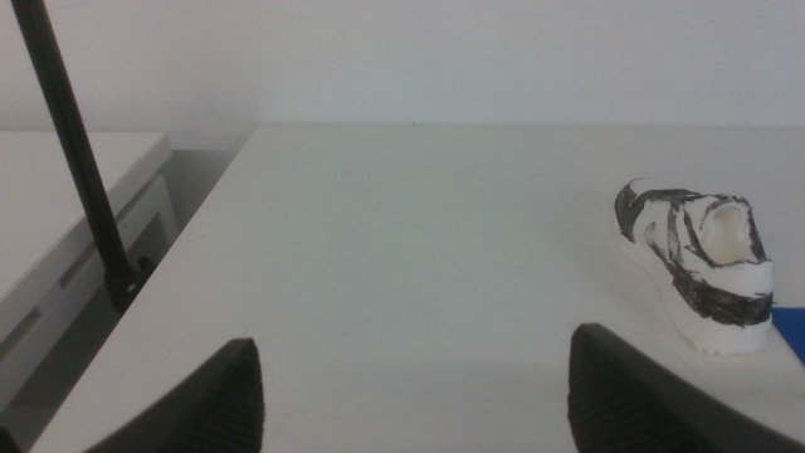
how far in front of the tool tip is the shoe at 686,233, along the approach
200mm.
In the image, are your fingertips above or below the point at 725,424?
Above.
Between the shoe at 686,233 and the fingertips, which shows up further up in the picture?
The shoe at 686,233.
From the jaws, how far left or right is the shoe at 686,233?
Right: 158mm.
